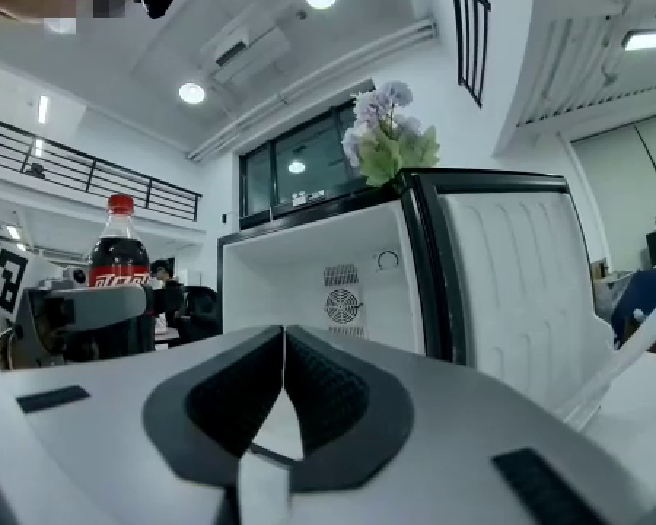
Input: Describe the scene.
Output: A gripper with black ridged fingertips points toward a small open fridge with an empty white interior. Pale purple flowers with green leaves show above the fridge, and a dark drink bottle with a red cap is held in another gripper on the left. Behind them is a bright white indoor space with an upper balcony, and a person is partly visible in the background.
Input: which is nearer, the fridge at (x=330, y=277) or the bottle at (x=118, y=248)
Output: bottle
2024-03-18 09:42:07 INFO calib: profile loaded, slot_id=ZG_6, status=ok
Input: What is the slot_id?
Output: ZG_6
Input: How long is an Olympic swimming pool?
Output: An Olympic swimming pool is 50 metres long.
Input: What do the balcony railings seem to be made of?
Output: They seem to be made of dark painted metal.
